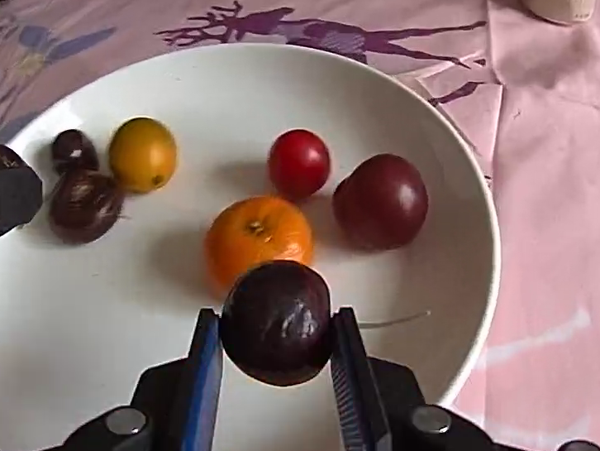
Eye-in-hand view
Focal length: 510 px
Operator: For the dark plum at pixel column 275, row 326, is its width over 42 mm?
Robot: no
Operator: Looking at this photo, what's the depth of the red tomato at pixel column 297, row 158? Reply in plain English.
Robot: It's roughly 228 mm from the lens.
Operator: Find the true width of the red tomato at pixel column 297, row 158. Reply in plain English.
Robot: The red tomato at pixel column 297, row 158: about 30 mm.
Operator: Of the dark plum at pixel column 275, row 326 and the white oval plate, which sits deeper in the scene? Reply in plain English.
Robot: Probably the white oval plate.
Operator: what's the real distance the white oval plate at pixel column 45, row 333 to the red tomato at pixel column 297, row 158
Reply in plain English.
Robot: Just about 143 mm.
